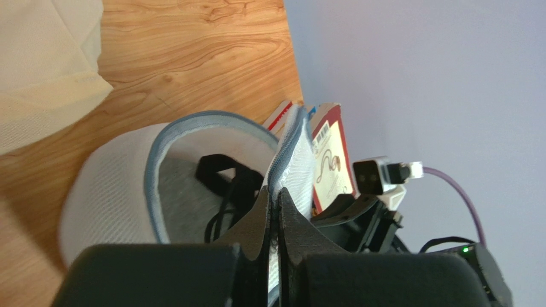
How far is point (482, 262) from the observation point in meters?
0.24

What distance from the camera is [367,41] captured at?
1.517 feet

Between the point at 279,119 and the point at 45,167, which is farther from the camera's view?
the point at 279,119

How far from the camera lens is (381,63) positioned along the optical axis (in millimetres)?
470

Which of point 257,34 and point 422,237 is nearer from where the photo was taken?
point 257,34

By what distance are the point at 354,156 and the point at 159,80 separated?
420 mm

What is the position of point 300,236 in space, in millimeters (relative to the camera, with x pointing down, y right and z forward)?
(24, 7, 81)

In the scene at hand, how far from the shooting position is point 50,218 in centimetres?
22.0

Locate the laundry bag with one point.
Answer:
(108, 192)

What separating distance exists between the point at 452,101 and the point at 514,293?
42.2 cm

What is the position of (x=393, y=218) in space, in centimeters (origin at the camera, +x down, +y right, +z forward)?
(6.1, 11.4, 26.8)

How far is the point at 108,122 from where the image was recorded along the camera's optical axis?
0.821 feet

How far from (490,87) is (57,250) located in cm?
57.6

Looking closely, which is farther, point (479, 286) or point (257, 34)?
point (257, 34)

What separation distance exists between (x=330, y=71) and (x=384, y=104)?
11.5 cm

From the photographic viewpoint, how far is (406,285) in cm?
3.0

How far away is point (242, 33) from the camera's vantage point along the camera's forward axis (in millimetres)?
384

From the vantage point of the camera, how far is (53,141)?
8.60 inches

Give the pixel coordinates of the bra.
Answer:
[222, 184]
